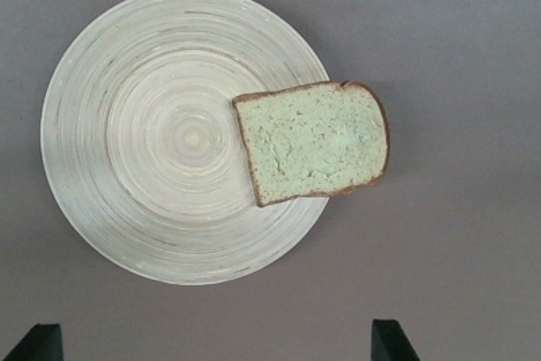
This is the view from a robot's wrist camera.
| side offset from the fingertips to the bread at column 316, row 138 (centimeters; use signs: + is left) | -7.1 |
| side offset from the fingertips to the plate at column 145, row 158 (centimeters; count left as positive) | 10.4 |
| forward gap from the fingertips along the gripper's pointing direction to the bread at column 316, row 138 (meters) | 0.344 |
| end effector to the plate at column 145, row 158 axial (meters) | 0.393 |
